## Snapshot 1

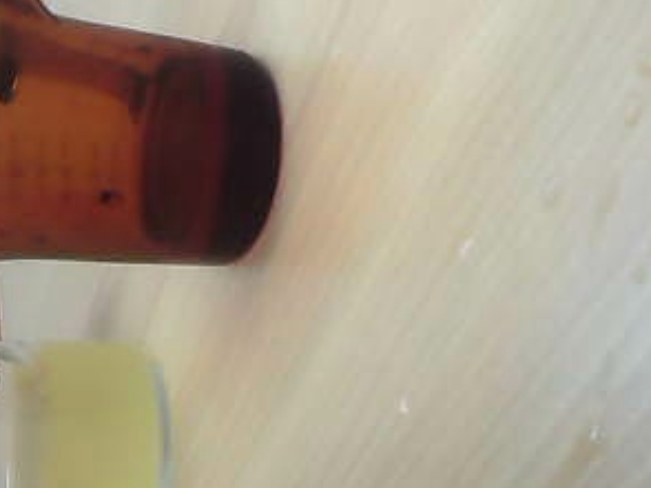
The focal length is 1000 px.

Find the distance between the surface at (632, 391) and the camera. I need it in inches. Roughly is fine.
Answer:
About 5 inches
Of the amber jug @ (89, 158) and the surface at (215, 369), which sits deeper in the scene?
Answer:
The surface at (215, 369)
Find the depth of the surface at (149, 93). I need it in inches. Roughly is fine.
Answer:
About 8 inches
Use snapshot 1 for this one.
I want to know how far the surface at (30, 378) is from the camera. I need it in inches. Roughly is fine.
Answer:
About 10 inches
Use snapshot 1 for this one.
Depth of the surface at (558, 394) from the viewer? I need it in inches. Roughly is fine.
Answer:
About 5 inches
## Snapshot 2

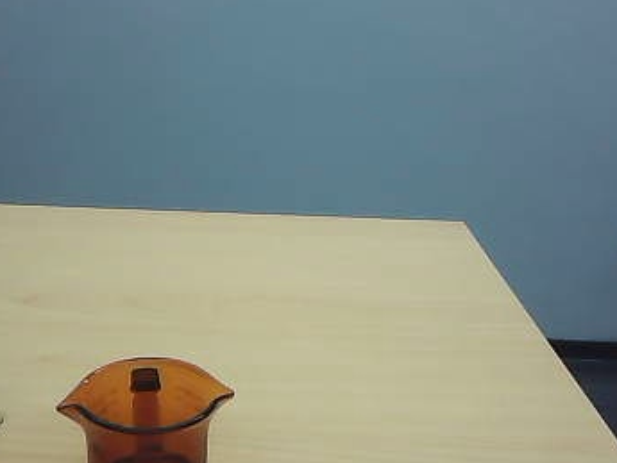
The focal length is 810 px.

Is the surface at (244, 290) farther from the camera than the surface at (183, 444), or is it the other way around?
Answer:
The surface at (244, 290)
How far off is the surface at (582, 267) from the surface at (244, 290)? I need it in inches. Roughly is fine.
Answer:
About 64 inches
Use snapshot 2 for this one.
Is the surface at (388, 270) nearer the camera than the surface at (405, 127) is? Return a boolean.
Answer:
True
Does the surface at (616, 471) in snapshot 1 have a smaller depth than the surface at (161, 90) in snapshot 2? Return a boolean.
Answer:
True
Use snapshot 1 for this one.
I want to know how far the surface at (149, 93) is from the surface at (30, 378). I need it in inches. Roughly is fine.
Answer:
About 4 inches
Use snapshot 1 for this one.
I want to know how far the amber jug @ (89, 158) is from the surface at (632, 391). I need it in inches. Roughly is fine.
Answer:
About 5 inches
